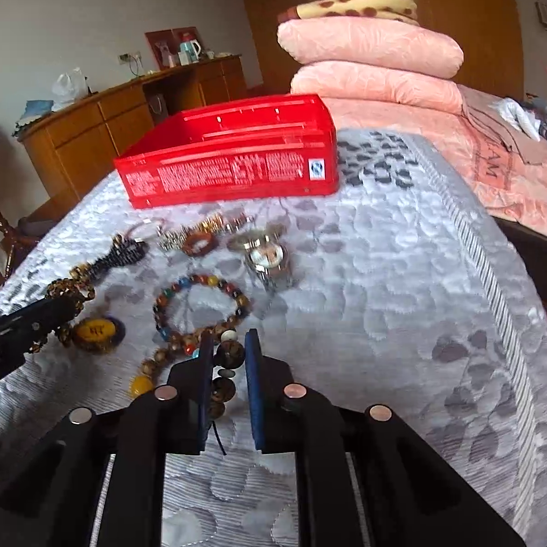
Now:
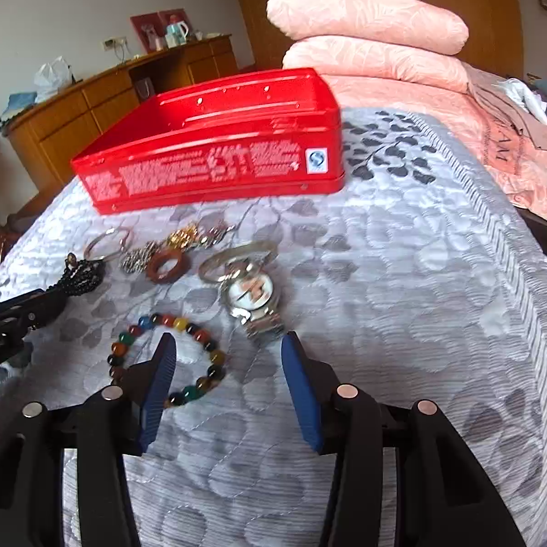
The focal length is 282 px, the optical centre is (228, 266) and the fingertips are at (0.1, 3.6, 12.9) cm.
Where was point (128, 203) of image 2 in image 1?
[162, 199]
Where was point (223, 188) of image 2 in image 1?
[242, 190]
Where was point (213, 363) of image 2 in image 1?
[239, 306]
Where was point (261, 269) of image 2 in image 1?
[275, 242]
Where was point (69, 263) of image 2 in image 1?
[115, 242]
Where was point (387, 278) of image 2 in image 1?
[369, 252]
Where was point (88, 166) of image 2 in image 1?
[131, 165]
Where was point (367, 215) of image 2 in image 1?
[355, 211]
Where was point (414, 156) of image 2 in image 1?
[398, 168]
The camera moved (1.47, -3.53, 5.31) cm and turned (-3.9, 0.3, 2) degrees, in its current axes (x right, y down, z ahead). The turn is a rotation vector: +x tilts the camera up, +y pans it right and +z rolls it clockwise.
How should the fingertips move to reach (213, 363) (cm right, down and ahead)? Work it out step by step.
Match in image 1: (239, 306)
Lens distortion: small
Corrected for the turn = (239, 306) rotated by (3.9, -0.3, -2) degrees = (238, 286)
Parallax in y = 286 − 363 = -77 px
Pixels from centre = 286 − 266 = 20 px
Depth = (focal length × move down − pixels from centre × move ahead) ÷ parallax = (282 × (-3.53) − 20 × 5.31) ÷ (-77) = (-995.46 − 106.2) ÷ (-77) = -1101.66 ÷ (-77) = 14.3 cm
Right of the camera ≈ -0.8 cm
Down from the camera ≈ 5.1 cm
Offset = (right, down, depth) − fingertips = (-0.8, 5.1, 14.3) − (0.1, 3.6, 12.9) = (-0.9, 1.5, 1.4) cm
Would closing now pinch that exact spot? maybe
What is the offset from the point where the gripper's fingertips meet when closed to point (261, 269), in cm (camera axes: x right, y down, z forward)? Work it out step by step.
Match in image 1: (275, 242)
Lens distortion: small
Corrected for the turn = (275, 242) rotated by (3.9, -0.3, -2) degrees = (273, 221)
Parallax in y = 221 − 269 = -48 px
Pixels from centre = 221 − 266 = -45 px
Depth = (focal length × move down − pixels from centre × move ahead) ÷ parallax = (282 × (-3.53) − (-45) × 5.31) ÷ (-48) = (-995.46 − (-238.95)) ÷ (-48) = -756.51 ÷ (-48) = 15.8 cm
Right of the camera = (x − centre x) × depth ÷ focal length = (261 − 228) × 15.8 ÷ 282 = 1.8 cm
Down from the camera = (y − centre y) × depth ÷ focal length = (269 − 266) × 15.8 ÷ 282 = 0.2 cm
Offset = (right, down, depth) − fingertips = (1.8, 0.2, 15.8) − (0.1, 3.6, 12.9) = (1.7, -3.4, 2.9) cm
Would closing now pinch that exact spot? no
